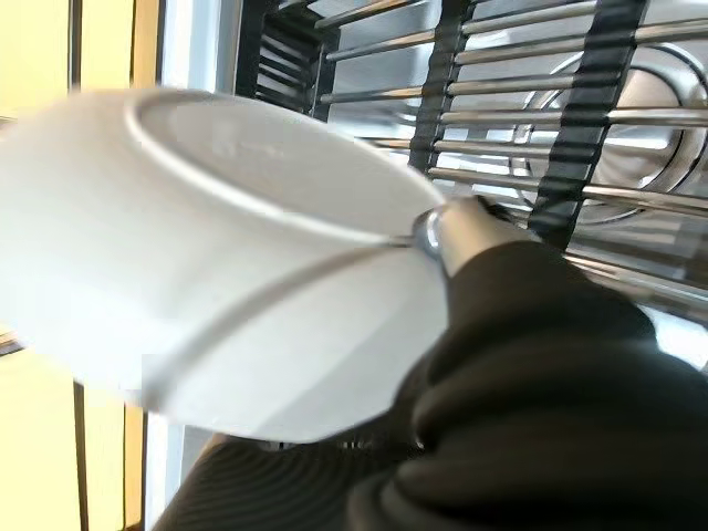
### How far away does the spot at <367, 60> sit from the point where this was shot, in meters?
Depth: 0.247 m.

